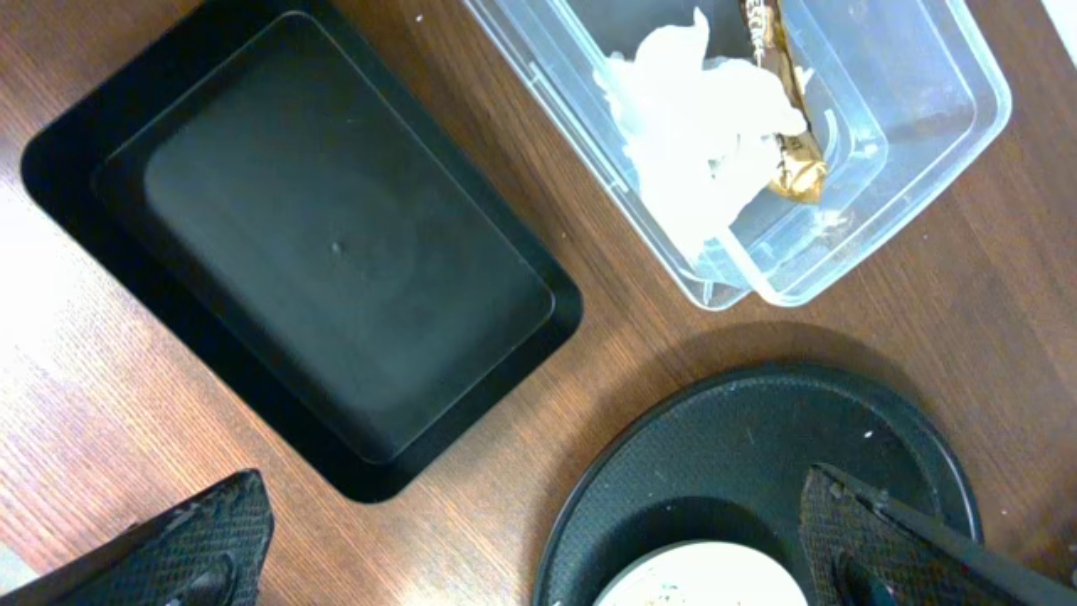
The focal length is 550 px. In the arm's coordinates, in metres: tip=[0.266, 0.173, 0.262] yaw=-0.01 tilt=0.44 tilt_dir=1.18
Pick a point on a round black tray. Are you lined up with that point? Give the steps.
Round black tray: at (697, 477)
Where the gripper would land: (467, 332)
Error right in the picture ≈ 0.166 m
Error up in the picture ≈ -0.107 m
Picture right, in the arm's axes = (cos(yaw), sin(yaw)) = (cos(-0.01), sin(-0.01)) = (1.000, -0.010)
Picture up, in the arm's axes = (-sin(yaw), cos(yaw)) = (0.010, 1.000)
Move = error right × picture right + error up × picture up = 0.166 × (1.000, -0.010) + (-0.107) × (0.010, 1.000) = (0.165, -0.109) m
Goal = tip + move = (0.266, 0.173) + (0.165, -0.109) = (0.431, 0.064) m
Length of the move = √(0.165² + (-0.109)²) = 0.198 m
Lined up (within 0.02 m)? 0.198 ≥ 0.02, so no
